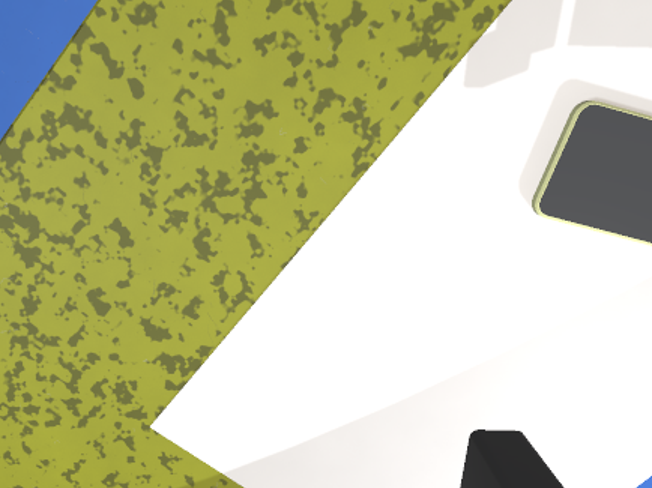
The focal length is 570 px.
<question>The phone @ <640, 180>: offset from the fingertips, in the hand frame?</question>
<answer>Approximately 24.4 cm right, 0.9 cm up and 27.5 cm forward.</answer>
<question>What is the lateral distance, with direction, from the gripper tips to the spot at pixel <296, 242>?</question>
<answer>Roughly 3.4 cm right for the spot at pixel <296, 242>.</answer>
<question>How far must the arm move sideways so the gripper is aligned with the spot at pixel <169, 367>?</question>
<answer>For the spot at pixel <169, 367>: 5.7 cm left.</answer>
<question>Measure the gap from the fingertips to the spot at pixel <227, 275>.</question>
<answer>29.4 cm, roughly.</answer>
